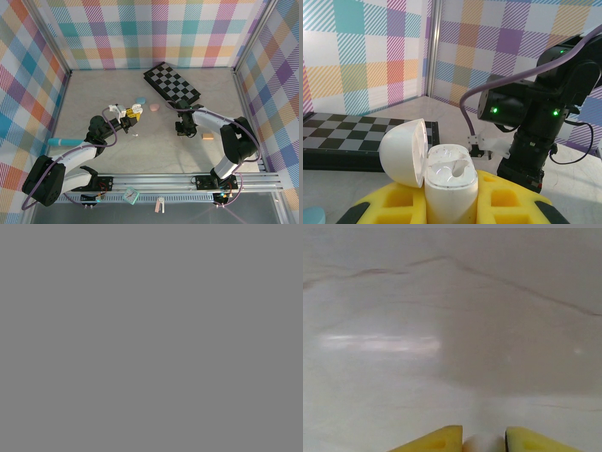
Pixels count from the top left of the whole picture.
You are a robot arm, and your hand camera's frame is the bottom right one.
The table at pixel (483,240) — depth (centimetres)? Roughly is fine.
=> 9
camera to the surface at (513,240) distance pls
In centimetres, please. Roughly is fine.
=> 9
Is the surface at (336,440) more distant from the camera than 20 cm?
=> No
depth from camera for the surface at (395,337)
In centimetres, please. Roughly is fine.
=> 11
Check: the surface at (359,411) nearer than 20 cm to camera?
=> Yes
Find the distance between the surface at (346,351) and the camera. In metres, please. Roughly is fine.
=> 0.11
